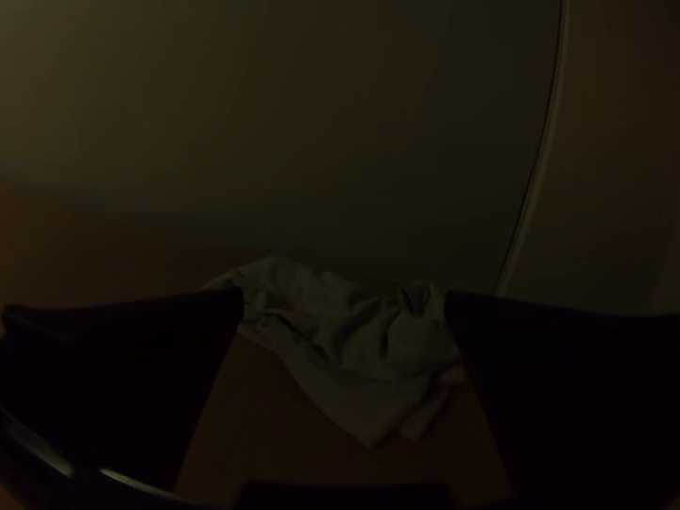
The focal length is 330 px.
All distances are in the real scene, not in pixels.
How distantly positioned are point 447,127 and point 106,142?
654 mm

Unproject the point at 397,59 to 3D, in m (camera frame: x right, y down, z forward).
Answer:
(0.102, -0.343, 0.494)

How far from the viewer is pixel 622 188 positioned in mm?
613

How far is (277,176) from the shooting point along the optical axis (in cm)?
54.0

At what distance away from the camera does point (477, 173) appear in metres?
0.590

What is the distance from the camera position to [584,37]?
18.95 inches

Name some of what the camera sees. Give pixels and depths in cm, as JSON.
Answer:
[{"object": "t-shirt", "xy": [350, 341], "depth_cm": 33.2}]

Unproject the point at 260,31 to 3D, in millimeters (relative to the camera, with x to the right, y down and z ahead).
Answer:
(-138, -372, 440)

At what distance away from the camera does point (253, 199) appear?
0.548 metres

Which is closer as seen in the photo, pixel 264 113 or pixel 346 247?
pixel 264 113

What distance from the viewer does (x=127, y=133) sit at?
47.2 cm

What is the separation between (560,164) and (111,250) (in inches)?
34.28

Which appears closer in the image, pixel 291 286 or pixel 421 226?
pixel 291 286

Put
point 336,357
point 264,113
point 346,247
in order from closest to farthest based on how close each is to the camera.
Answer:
point 336,357, point 264,113, point 346,247

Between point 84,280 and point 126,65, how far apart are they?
402 millimetres

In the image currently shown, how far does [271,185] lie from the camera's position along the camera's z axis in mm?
544

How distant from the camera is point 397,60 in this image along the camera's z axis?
49.5cm

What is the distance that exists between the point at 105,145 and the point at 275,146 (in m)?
0.342
